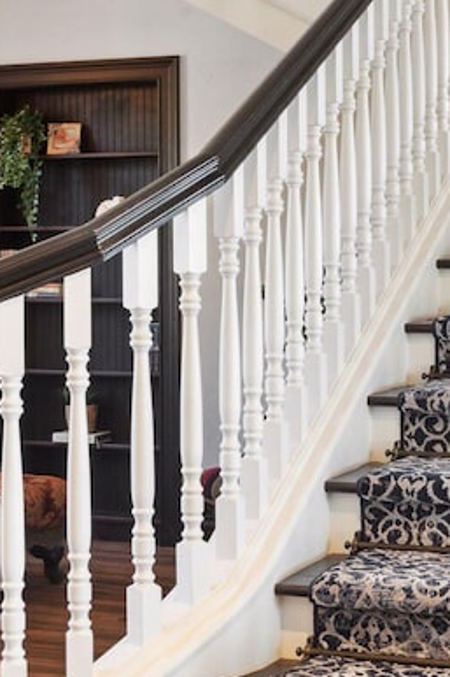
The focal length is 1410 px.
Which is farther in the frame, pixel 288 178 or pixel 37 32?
pixel 37 32

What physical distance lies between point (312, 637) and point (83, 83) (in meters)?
4.38

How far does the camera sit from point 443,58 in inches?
169

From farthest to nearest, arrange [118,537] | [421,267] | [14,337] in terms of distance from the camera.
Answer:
[118,537] > [421,267] > [14,337]

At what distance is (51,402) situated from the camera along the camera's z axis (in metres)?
7.10

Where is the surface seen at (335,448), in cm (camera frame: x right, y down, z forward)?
(26, 26, 336)

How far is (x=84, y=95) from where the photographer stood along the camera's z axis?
276 inches

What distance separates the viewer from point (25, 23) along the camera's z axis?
22.8 ft

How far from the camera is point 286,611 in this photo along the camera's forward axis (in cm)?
307

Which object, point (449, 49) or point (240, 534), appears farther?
point (449, 49)

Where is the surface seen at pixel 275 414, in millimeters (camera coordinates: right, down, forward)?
(114, 169, 3164)

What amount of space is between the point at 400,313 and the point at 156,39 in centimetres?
331

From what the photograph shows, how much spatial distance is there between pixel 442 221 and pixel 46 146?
3.36 meters

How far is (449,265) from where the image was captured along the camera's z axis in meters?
4.08

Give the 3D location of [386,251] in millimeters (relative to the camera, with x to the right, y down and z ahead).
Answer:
(436, -235, 3790)

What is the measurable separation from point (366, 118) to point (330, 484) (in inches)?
37.5

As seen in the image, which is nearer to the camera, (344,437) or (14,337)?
(14,337)

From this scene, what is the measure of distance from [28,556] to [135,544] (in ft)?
10.8

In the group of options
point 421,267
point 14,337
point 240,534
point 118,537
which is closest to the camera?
point 14,337

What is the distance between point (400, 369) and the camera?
380 centimetres

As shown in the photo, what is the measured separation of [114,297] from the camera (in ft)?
22.4

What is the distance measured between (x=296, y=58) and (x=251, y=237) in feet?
1.53

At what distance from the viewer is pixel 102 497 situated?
695cm
